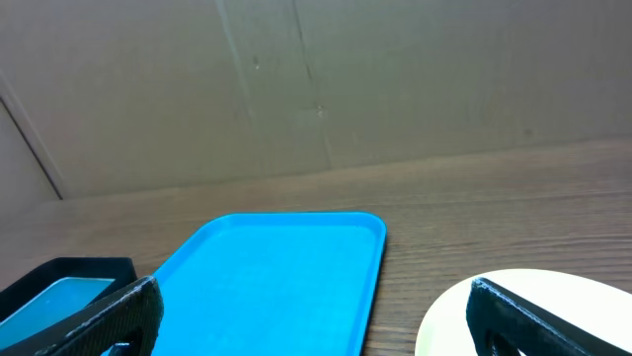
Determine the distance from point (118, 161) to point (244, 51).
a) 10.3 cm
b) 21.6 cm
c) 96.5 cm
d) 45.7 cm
d) 45.7 cm
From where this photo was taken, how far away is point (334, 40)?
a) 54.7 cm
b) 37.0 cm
a) 54.7 cm
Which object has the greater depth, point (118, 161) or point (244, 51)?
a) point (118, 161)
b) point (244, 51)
a) point (118, 161)
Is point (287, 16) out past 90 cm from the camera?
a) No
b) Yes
a) No
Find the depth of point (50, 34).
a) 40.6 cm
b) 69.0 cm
b) 69.0 cm
